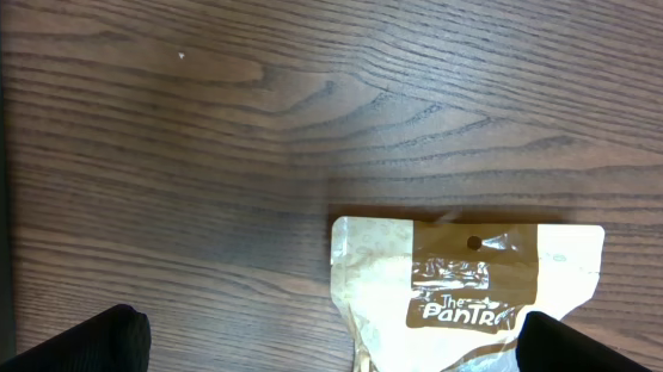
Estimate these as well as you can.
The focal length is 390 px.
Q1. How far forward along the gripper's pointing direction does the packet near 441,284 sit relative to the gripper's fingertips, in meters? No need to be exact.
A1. Around 0.10 m.

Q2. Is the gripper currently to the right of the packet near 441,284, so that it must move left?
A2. No.

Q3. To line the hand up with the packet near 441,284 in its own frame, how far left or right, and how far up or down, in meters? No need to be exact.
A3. Right 0.06 m and down 0.07 m.

